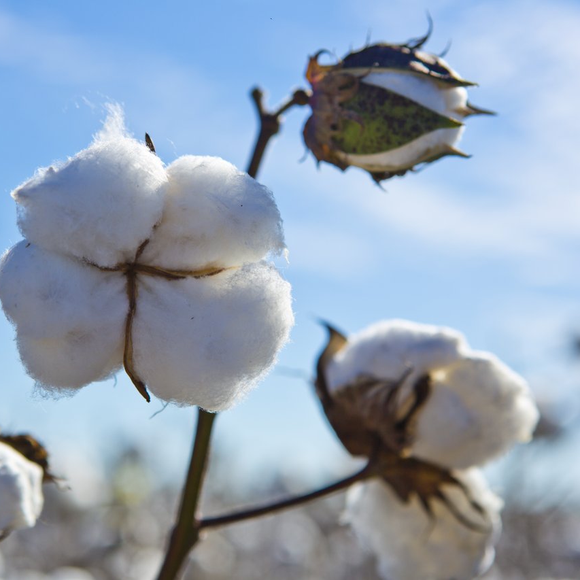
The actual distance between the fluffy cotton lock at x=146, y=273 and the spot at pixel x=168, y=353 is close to 2.3 cm.
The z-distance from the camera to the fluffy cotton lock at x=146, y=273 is 35.6 cm.
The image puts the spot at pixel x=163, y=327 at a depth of 34.9 cm.
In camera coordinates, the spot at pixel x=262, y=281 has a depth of 35.9 cm.
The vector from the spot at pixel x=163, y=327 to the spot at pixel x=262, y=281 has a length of 3.1 cm.
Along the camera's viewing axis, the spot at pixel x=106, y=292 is 35.0 cm out.
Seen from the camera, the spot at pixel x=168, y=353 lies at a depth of 35.1 cm.
